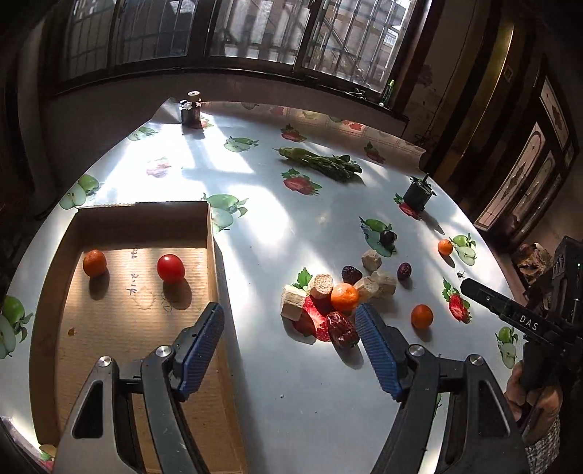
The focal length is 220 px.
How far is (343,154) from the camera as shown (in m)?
0.57

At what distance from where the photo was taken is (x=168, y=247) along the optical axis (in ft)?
0.79

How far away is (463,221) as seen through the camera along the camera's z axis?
1.478 ft

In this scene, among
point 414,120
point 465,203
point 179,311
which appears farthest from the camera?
point 465,203

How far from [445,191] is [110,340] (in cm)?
164.9

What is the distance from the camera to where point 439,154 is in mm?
1154

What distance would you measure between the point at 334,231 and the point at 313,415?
0.25 m

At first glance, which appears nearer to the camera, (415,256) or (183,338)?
(183,338)

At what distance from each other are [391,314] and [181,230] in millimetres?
288

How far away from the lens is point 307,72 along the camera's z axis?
3.331ft

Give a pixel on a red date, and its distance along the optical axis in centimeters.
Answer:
[341, 328], 20.6 centimeters

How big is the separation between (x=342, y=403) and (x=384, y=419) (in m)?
0.05

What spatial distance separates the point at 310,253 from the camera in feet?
0.96

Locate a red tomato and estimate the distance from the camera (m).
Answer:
[170,268], 0.198 m

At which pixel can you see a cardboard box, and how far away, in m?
(209,252), 0.229 m

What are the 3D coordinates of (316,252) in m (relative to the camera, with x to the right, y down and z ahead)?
(0.035, 0.009, 0.298)

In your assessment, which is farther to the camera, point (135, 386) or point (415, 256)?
point (415, 256)

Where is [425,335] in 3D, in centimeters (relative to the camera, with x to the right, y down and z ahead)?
(18.1, 12.1, 24.3)

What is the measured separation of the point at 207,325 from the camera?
0.09 meters

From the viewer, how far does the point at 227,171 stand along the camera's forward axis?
0.38 metres
